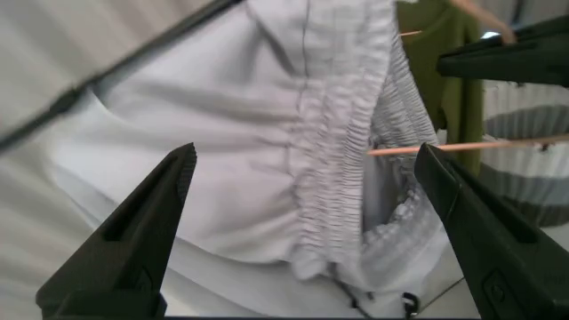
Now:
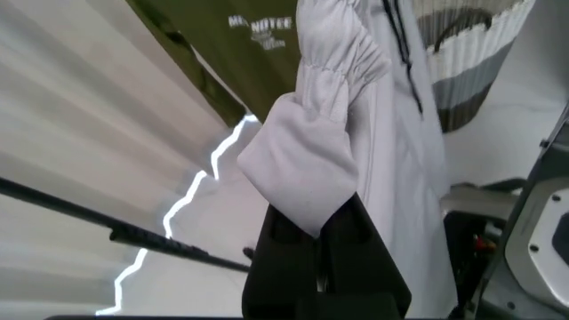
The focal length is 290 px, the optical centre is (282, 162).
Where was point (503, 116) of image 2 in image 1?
out of view
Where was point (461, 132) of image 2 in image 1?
[549, 230]
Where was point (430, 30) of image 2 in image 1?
[547, 119]
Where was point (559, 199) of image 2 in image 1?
out of view
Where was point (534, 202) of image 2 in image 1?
out of view
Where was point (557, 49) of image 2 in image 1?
out of view
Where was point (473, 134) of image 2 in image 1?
[562, 238]
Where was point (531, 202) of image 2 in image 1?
out of view
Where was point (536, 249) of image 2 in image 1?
out of view
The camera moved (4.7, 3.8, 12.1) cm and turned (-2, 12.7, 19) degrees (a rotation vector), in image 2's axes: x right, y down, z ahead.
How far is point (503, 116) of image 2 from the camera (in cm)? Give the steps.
Match in image 1: out of view, so can't triangulate
Estimated depth ≈ 107.6 cm
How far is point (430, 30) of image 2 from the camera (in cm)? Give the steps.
Match in image 1: (547, 119)
Lens distortion: too large to triangulate
Estimated depth ≈ 109.6 cm
